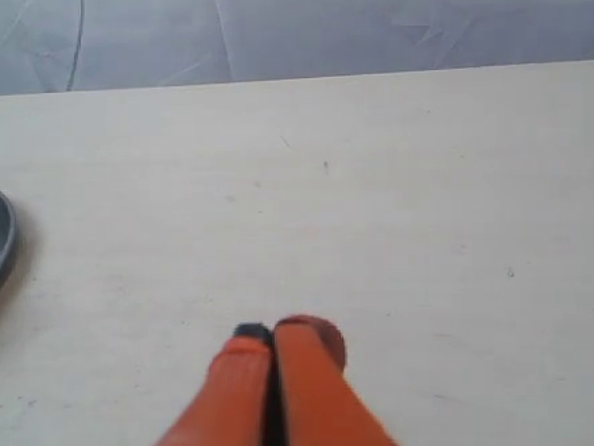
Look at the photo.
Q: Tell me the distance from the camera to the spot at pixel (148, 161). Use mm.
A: 587 millimeters.
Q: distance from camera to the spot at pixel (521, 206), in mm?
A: 462 millimeters.
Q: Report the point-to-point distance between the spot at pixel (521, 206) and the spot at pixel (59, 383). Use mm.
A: 318 millimeters.
